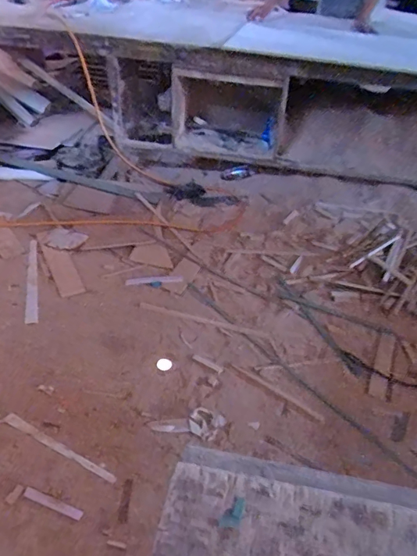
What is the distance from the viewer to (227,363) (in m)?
1.577

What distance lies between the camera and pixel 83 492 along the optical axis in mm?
1237

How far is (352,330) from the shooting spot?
165.1cm

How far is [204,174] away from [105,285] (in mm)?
878

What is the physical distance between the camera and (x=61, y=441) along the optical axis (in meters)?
1.347

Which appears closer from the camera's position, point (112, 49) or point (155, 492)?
point (155, 492)

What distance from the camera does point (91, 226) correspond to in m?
2.116

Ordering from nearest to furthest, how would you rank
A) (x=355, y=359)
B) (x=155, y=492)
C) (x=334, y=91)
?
1. (x=155, y=492)
2. (x=355, y=359)
3. (x=334, y=91)

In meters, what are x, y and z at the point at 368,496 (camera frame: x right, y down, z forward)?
(0.165, 0.226, 0.458)

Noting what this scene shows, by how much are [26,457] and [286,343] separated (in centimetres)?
92.9

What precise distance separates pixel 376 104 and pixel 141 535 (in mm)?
1829

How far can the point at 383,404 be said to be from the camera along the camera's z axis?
1453 mm

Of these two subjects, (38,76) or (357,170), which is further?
(38,76)

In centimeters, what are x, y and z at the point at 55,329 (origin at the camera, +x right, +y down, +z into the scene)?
(-59.0, 20.1, 170.9)

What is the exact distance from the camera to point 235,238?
6.736 feet

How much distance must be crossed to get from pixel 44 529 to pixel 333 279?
131.0 centimetres

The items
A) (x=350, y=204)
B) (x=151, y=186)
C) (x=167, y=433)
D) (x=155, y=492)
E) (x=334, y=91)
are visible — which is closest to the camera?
(x=155, y=492)

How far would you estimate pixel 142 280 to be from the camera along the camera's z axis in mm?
1884

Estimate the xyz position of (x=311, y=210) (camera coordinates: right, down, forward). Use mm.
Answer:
(478, -312, 2044)

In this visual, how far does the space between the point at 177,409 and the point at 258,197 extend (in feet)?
3.960

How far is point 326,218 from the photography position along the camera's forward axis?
206.9 cm

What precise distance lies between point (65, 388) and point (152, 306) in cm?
45.8

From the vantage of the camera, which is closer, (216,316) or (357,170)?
(216,316)
